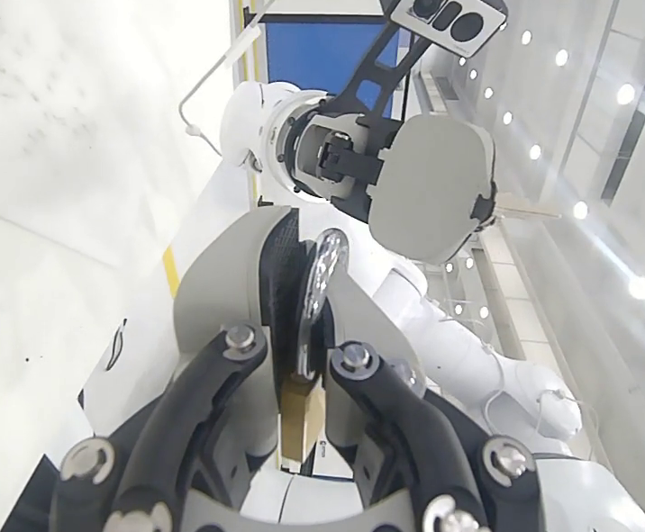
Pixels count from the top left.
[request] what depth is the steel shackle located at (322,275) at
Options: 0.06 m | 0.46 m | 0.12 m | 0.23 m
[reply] 0.12 m
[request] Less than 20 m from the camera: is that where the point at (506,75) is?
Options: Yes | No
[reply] Yes
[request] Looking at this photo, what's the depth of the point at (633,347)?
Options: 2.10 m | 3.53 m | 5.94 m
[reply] 5.94 m
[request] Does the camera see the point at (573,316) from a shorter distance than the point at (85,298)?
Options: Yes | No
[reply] No
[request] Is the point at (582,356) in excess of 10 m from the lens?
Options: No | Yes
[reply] No
